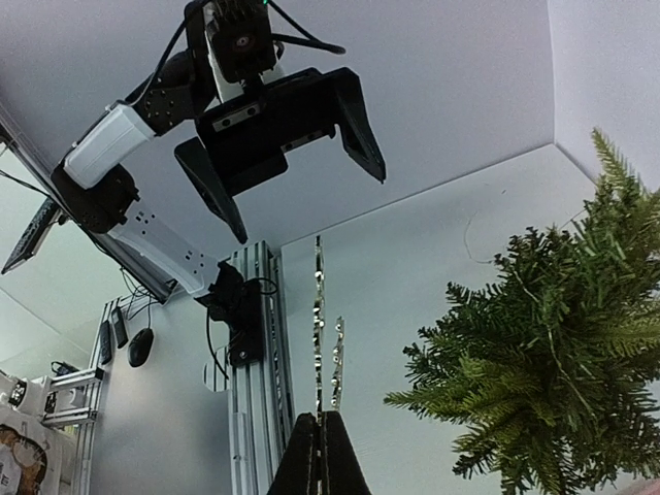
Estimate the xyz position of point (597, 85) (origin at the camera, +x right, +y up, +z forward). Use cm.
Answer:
(50.5, 30.0, 46.9)

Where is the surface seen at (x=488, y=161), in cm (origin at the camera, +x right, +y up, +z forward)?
(37.8, 19.9, 73.7)

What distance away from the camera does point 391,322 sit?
1.947 ft

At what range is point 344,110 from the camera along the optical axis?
0.23m

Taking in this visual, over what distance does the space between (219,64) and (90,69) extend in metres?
0.48

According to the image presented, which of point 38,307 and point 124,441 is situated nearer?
point 124,441

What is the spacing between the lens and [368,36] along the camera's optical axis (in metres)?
0.52

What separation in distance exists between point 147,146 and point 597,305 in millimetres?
709

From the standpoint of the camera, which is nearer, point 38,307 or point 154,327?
point 154,327

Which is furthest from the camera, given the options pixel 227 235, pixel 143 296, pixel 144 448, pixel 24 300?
pixel 24 300

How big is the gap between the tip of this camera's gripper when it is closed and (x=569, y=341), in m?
0.17

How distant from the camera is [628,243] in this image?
0.13 meters

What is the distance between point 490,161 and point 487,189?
0.09m

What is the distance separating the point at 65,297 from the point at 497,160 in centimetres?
175.8

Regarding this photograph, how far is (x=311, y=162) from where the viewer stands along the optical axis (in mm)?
692

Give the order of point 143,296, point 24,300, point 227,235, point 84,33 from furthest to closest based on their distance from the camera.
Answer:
point 24,300 > point 143,296 > point 227,235 > point 84,33

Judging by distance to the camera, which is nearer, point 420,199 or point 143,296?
point 420,199

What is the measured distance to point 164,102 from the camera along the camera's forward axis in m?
0.30

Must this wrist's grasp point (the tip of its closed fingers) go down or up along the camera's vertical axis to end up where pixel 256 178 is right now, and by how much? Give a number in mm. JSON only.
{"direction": "up", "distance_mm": 106}

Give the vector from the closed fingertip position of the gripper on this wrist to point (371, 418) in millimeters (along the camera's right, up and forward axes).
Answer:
(75, -207, 403)

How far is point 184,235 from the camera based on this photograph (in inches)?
30.64

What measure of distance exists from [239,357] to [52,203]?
597 millimetres

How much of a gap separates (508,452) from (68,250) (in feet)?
4.86

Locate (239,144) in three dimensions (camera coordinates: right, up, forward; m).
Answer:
(-0.063, 0.078, 0.256)

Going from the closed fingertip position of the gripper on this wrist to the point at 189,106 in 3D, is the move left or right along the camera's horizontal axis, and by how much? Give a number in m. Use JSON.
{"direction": "left", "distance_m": 0.125}

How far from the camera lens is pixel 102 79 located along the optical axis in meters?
0.49

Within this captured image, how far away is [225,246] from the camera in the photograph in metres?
0.82
